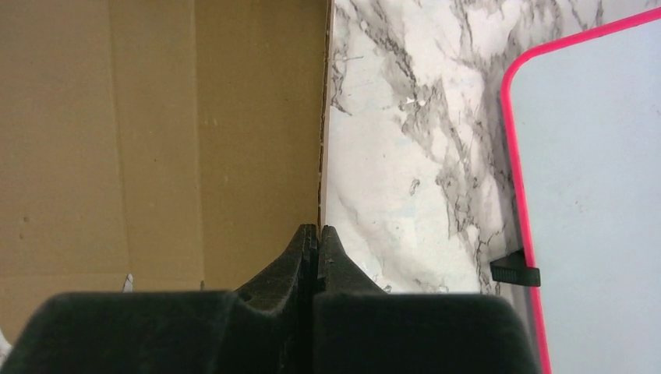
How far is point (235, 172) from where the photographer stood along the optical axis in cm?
21.0

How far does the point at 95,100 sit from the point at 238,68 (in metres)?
0.09

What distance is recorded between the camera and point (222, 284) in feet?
0.71

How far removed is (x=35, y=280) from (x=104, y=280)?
41mm

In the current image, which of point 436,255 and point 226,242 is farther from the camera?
point 436,255

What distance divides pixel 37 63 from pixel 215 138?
0.11m

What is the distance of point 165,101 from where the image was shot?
7.94 inches

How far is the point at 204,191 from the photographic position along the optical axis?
209 millimetres

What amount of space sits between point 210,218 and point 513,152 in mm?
206

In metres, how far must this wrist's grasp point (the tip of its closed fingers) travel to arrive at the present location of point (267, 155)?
0.08

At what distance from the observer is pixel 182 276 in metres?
0.22

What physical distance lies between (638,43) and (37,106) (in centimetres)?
34.1

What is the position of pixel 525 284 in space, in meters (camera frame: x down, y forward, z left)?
(0.066, 0.232, -0.133)

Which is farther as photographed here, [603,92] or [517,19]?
[517,19]

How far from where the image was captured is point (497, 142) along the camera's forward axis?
25.3 centimetres

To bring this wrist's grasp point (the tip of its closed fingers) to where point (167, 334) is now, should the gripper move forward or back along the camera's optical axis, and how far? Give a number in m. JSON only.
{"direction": "back", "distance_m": 0.118}

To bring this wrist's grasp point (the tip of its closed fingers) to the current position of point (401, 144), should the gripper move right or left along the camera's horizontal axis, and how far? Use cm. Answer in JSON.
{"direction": "right", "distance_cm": 5.5}

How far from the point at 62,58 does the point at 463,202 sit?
27.7cm

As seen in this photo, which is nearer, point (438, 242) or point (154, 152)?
point (154, 152)

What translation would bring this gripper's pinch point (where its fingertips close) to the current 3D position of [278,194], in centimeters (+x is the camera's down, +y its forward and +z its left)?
(-1.6, 6.3, 2.9)

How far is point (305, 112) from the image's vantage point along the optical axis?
20.8cm

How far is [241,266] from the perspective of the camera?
215mm

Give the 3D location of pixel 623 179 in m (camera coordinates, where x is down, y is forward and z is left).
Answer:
(-0.006, 0.197, -0.172)

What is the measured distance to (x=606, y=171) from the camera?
201 mm

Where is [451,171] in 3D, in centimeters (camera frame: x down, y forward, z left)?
(-1.3, 25.0, -8.8)
